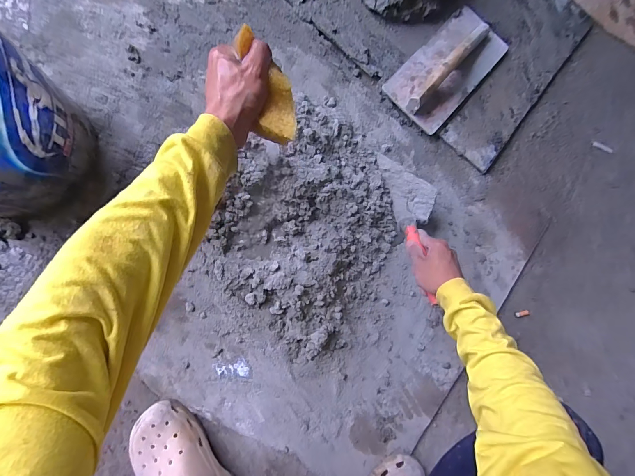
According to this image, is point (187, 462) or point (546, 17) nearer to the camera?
point (187, 462)

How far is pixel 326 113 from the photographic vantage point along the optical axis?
671mm

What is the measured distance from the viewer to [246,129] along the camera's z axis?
359 mm

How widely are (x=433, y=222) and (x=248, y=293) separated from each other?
1.383ft

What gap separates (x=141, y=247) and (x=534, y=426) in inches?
16.63

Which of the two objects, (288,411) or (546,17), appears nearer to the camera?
(288,411)

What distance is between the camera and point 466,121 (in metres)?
0.74

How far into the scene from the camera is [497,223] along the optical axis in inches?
28.77

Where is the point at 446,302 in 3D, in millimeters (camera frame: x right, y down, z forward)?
(186, 94, 469)

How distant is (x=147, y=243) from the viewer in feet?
0.87

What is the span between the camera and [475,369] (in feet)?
1.35

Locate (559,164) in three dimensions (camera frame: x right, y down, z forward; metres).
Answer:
(0.574, -0.174, 0.779)

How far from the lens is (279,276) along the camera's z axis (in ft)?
1.92

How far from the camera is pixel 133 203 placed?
27.1 cm

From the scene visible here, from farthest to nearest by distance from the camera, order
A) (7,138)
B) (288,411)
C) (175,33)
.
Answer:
(175,33) > (288,411) > (7,138)

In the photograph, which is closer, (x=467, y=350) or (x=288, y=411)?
(x=467, y=350)

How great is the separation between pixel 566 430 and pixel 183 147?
470mm

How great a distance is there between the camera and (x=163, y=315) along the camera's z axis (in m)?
0.60

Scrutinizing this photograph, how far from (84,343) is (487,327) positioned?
1.406 ft

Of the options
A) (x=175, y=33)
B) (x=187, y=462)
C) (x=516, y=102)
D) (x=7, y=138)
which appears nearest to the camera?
(x=7, y=138)

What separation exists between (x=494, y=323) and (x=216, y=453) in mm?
531

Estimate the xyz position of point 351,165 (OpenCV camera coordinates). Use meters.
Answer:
(0.070, -0.146, 0.675)

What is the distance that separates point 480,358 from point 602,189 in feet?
2.15
